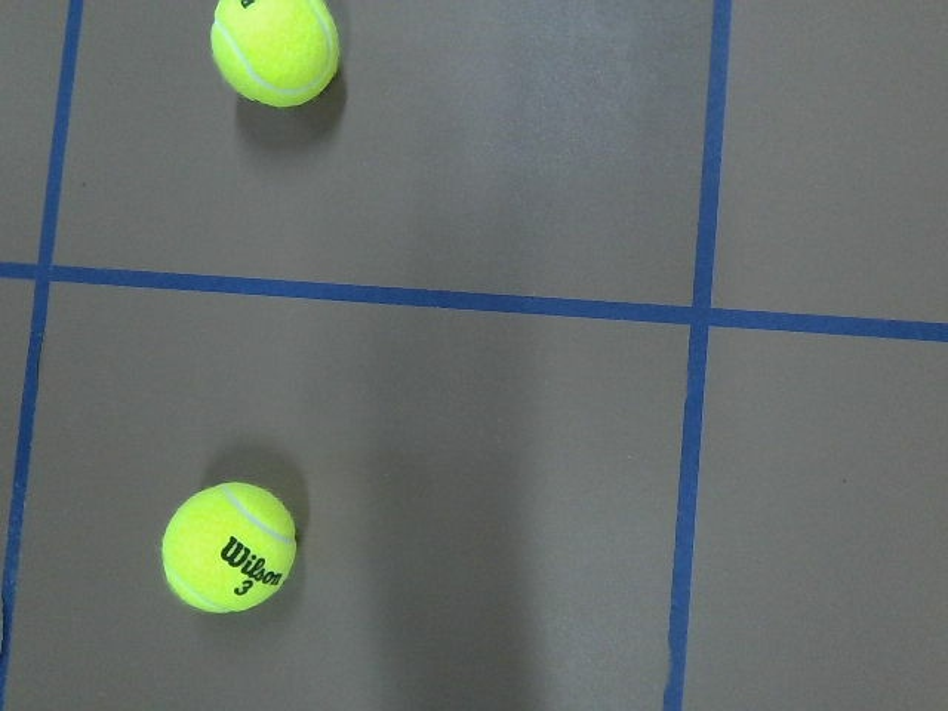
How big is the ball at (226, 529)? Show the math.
Real size ≈ 6.6 cm
Opposite edges: (222, 483), (235, 611)
Size in the image = sqrt((235 - 222)^2 + (611 - 483)^2) = 129 px
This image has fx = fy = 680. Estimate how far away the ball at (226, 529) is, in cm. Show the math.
Depth = focal length * real size / size in the image = 680 * 6.6 / 129 = 34.8 cm
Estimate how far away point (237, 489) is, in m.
0.368
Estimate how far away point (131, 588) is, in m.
0.416
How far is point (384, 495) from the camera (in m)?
0.401
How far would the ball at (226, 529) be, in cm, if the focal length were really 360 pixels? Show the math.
Depth = focal length * real size / size in the image = 360 * 6.6 / 129 = 18.4 cm
